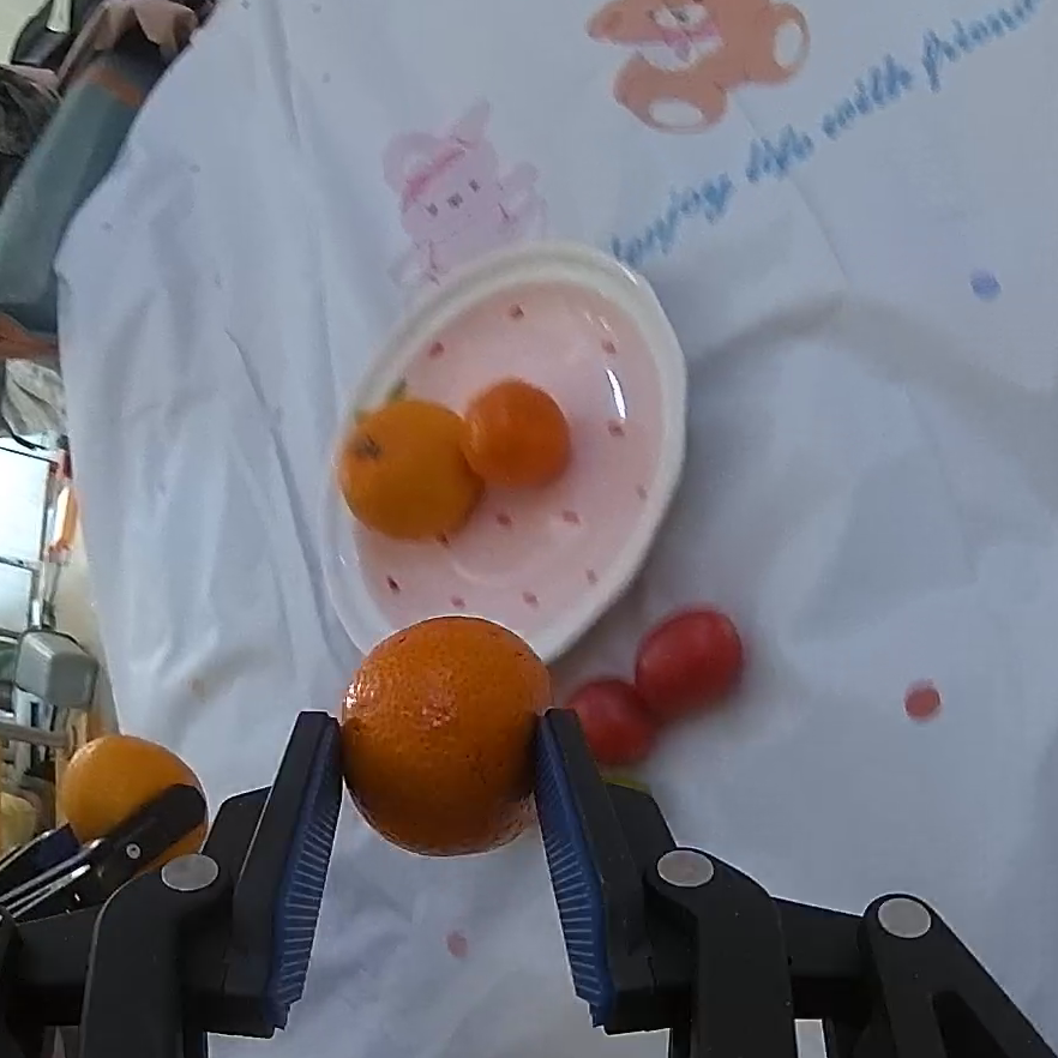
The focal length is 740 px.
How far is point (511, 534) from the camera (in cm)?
31.3
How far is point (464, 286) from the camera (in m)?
0.342
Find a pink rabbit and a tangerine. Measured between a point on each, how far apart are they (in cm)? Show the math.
Pink rabbit: at (463, 209), depth ≈ 38.0 cm
Tangerine: at (443, 702), depth ≈ 11.7 cm
Offset across the image ≈ 21.1 cm
Depth offset = 38.0 − 11.7 = 26.3 cm
Straight-line distance = √(offset across the image² + depth offset²) = √(21.1² + 26.3²) = 33.7 cm
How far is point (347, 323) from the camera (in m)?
0.420
